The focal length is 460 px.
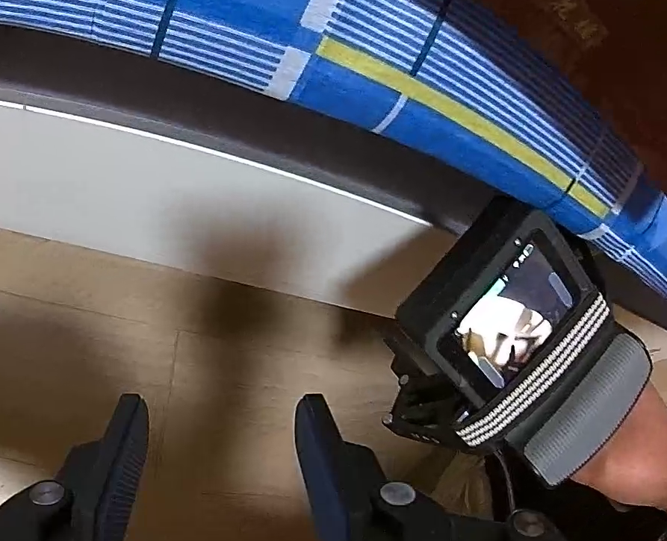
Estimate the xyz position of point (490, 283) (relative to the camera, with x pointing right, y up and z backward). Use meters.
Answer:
(0.071, -0.006, -0.197)

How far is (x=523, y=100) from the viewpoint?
15.0 cm

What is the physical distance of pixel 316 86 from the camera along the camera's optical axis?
0.132 m

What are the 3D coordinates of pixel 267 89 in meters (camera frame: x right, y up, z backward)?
(-0.018, 0.054, -0.128)

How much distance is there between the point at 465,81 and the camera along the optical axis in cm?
14.1

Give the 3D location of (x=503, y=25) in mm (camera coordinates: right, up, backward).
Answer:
(62, 81, -133)

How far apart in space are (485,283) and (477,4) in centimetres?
11.5

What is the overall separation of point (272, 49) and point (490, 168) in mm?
93

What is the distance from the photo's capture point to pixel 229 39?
0.378ft

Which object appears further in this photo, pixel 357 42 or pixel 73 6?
pixel 357 42

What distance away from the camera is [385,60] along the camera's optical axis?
131 millimetres

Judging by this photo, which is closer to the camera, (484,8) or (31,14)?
(31,14)

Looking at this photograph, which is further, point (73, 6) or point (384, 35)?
point (384, 35)

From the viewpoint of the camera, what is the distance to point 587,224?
19.9 centimetres

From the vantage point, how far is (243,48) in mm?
118

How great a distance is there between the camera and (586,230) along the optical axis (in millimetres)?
204

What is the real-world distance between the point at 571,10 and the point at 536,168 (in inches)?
2.74

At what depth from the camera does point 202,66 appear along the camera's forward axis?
118 millimetres

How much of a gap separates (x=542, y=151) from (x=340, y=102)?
0.278ft

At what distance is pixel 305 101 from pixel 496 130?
7.0cm

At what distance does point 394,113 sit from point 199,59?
2.54 inches
